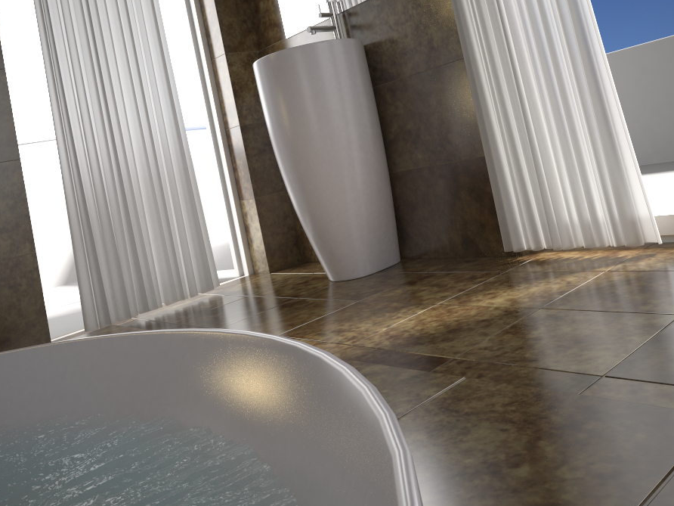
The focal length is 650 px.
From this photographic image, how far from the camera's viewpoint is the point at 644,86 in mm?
4308

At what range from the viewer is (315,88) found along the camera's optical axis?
7.72ft

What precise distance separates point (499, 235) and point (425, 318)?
69 cm

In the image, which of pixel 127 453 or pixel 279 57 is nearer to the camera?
pixel 127 453

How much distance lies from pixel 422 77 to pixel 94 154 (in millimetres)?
1340

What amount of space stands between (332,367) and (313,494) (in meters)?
0.14

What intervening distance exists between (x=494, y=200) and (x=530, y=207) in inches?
5.5

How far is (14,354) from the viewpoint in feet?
4.78

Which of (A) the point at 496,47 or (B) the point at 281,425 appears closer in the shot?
(B) the point at 281,425

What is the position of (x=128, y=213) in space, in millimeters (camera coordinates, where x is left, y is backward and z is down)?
(848, -2671, -156)

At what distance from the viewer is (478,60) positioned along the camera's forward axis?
2175 mm

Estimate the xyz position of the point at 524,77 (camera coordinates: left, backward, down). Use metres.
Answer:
(-0.61, -2.06, -0.56)

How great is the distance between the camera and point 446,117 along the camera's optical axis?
2.40 metres

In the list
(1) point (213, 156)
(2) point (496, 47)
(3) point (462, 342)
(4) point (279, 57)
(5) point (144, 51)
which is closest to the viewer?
(3) point (462, 342)

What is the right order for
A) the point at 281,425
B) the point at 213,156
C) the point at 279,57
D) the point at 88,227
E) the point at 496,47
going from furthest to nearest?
1. the point at 213,156
2. the point at 88,227
3. the point at 279,57
4. the point at 496,47
5. the point at 281,425

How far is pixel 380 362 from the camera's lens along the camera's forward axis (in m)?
1.55

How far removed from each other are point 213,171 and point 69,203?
34.8 inches

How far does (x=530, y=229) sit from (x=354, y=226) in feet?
2.11

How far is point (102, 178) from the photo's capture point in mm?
2603

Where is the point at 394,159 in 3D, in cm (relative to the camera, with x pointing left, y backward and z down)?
(-23, -265, -37)

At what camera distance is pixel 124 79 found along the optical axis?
2.69 meters

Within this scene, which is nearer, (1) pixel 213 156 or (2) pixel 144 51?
(2) pixel 144 51

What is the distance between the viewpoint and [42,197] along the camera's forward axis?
4.85m
